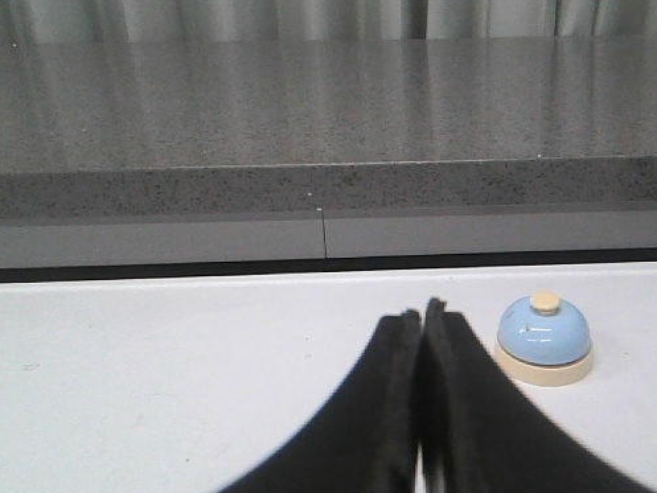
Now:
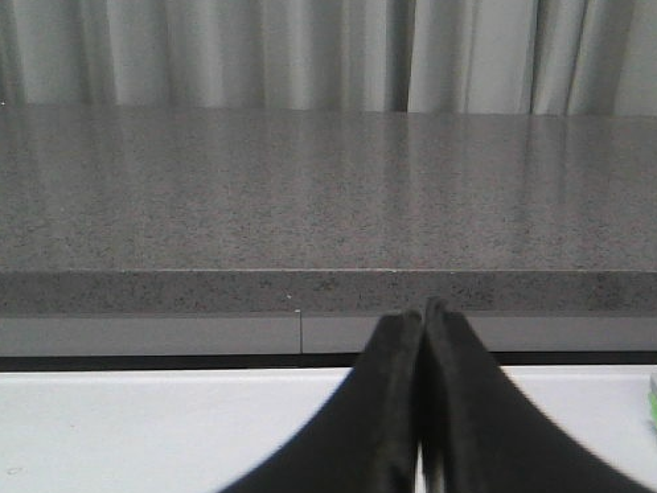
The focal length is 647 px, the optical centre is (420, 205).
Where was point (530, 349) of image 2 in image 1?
[566, 247]
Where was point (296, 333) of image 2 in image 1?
[320, 237]
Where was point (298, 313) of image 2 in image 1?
[320, 213]
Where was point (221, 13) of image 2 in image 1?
out of view
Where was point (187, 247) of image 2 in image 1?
[201, 149]
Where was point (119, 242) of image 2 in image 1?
[131, 147]
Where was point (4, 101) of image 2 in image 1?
[15, 43]
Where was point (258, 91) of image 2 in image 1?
[271, 24]
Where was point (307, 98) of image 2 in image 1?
[322, 31]
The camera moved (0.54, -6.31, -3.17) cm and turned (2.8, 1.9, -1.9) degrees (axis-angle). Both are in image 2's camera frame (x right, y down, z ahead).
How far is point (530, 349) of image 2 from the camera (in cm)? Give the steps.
Match in image 1: (566, 247)
Lens distortion: small
Without the rotation = (566, 247) rotated by (-2.8, -1.9, 1.9) degrees = (542, 283)
Parallax in y = 283 - 349 = -66 px
Pixels from centre = 283 - 205 = 78 px
Depth = (focal length · move down - pixels from centre · move ahead) / parallax = (647 · (-6.31) - 78 · (-3.17)) / (-66) = (-4082.57 - (-247.26)) / (-66) = -3835.31 / (-66) = 58.1 cm
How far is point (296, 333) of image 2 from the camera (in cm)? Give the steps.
Match in image 1: (320, 237)
Lens distortion: small
Without the rotation = (320, 237) rotated by (-2.8, -1.9, 1.9) degrees = (296, 265)
Parallax in y = 265 - 333 = -68 px
Pixels from centre = 265 - 205 = 60 px
Depth = (focal length · move down - pixels from centre · move ahead) / parallax = (647 · (-6.31) - 60 · (-3.17)) / (-68) = (-4082.57 - (-190.2)) / (-68) = -3892.37 / (-68) = 57.2 cm
